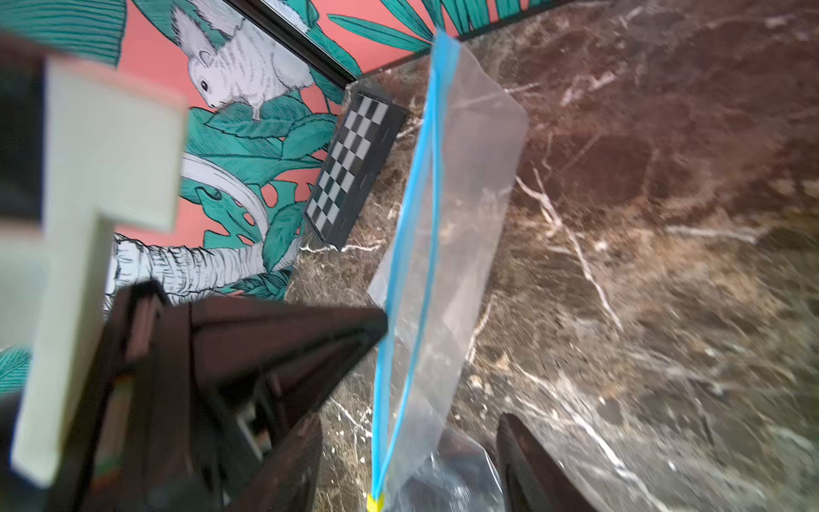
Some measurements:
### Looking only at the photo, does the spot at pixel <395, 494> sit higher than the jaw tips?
no

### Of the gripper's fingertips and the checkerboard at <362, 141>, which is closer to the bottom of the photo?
the gripper's fingertips

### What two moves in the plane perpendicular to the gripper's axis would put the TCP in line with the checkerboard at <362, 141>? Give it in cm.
7.3 cm left and 4.6 cm up

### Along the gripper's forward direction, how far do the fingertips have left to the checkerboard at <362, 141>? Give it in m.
0.430 m

